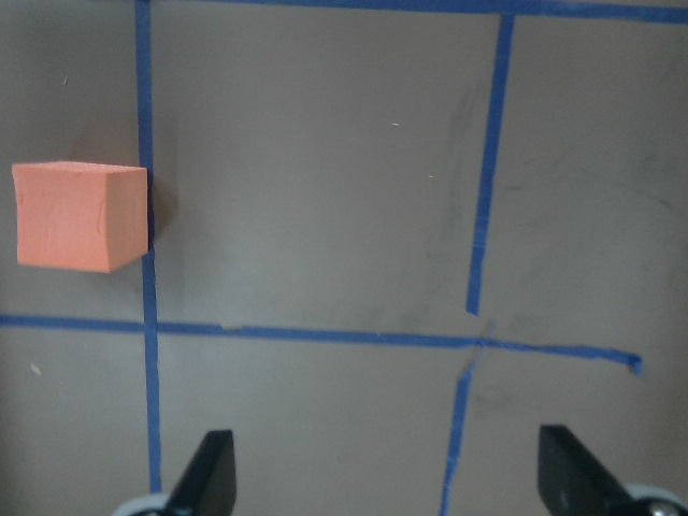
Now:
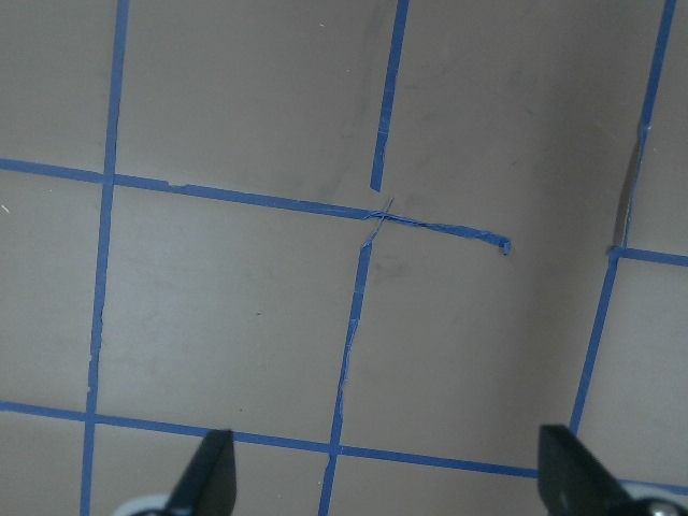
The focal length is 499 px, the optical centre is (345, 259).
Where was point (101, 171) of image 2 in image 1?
[141, 320]
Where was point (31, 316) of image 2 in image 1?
[82, 479]
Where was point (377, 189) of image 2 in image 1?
[475, 312]
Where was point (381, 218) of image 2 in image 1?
[480, 345]
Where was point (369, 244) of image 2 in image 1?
[467, 375]
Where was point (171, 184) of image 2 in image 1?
[224, 327]
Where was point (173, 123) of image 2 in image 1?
[220, 257]
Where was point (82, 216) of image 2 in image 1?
[124, 370]
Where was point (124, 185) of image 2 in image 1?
[169, 333]
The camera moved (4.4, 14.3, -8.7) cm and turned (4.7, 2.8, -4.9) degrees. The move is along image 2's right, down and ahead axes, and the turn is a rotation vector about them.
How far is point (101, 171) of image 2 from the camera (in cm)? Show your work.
In image 1: (141, 320)
Lens distortion: small
Without the rotation = (141, 320) rotated by (-4.7, -2.8, 4.9) degrees = (103, 344)
Disparity in y = 344 − 171 = 173 px
Pixels from centre = 344 − 259 = 85 px
Depth = (focal length × move down − pixels from centre × move ahead) ÷ disparity = (499 × 14.3 − 85 × (-8.7)) ÷ 173 = (7135.7 − (-739.5)) ÷ 173 = 7875.2 ÷ 173 = 45.5 cm
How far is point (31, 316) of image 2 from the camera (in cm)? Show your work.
In image 1: (82, 479)
Lens distortion: small
Without the rotation = (82, 479) rotated by (-4.7, -2.8, 4.9) degrees = (17, 511)
Disparity in y = 511 − 316 = 195 px
Pixels from centre = 511 − 259 = 252 px
Depth = (focal length × move down − pixels from centre × move ahead) ÷ disparity = (499 × 14.3 − 252 × (-8.7)) ÷ 195 = (7135.7 − (-2192.4)) ÷ 195 = 9328.1 ÷ 195 = 47.8 cm
